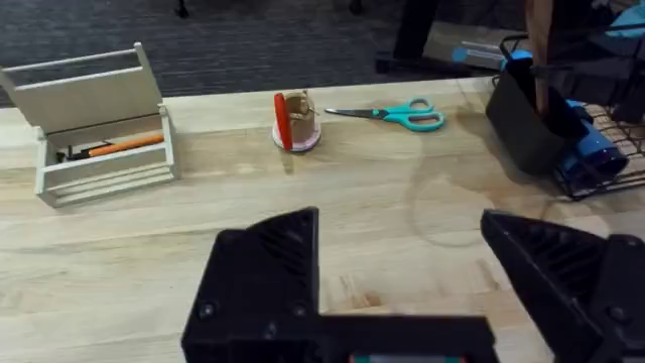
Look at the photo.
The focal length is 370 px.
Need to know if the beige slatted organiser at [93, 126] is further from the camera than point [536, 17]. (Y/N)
Y

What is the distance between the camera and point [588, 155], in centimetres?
51.6 centimetres

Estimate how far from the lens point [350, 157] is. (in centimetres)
60.3 centimetres

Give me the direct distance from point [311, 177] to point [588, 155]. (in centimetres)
39.6 centimetres

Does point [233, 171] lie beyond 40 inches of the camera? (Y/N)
N

